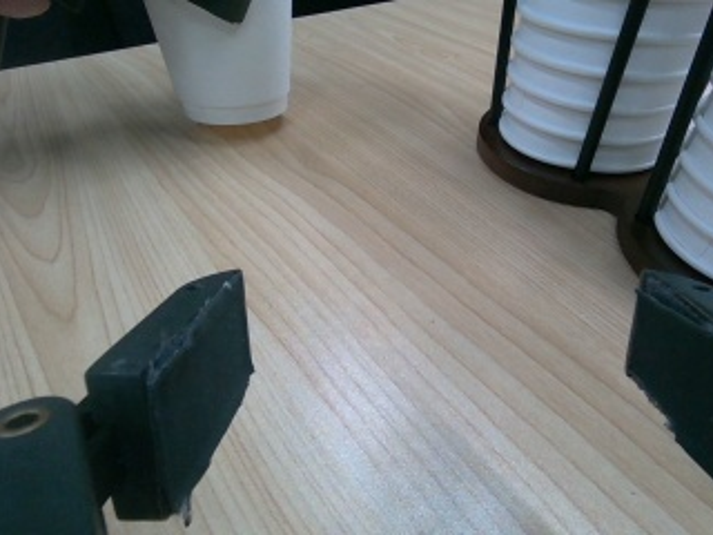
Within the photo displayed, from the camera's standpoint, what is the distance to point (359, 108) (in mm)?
312

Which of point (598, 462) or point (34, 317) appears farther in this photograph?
point (34, 317)

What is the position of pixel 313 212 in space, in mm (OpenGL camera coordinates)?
(-20, 25, -228)

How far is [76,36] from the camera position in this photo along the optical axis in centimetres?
100.9

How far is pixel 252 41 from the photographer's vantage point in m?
0.253

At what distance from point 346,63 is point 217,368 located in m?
0.340

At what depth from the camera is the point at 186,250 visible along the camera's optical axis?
8.31 inches

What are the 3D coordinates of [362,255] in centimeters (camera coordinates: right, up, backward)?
(0.3, 0.5, -20.4)

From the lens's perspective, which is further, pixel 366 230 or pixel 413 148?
pixel 413 148

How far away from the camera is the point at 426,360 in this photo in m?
0.162

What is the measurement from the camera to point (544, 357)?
160 millimetres

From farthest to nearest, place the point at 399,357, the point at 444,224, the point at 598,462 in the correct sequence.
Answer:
the point at 444,224, the point at 399,357, the point at 598,462

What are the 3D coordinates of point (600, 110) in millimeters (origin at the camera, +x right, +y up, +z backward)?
(102, 66, -195)

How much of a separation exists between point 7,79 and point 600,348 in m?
0.423

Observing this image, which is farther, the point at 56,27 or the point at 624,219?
the point at 56,27

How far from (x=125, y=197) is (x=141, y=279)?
0.215 feet

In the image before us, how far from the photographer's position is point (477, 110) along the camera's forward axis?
0.306 metres

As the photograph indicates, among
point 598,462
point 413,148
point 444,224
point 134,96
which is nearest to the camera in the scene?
point 598,462

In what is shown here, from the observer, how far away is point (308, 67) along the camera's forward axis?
36.8 cm

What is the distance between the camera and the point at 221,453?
142mm

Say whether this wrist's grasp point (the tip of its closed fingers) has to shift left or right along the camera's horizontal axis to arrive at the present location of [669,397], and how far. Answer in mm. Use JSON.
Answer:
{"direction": "right", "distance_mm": 36}

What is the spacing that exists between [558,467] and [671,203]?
11.3 centimetres

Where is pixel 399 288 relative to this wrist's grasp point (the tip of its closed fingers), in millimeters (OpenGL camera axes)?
(-1, -2, -77)

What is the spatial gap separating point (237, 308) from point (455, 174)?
18.1 cm

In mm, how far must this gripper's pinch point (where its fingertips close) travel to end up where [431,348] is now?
59

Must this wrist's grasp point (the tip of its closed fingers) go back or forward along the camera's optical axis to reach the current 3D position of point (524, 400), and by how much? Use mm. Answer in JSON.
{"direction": "forward", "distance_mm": 37}

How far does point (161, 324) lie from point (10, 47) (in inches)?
45.95
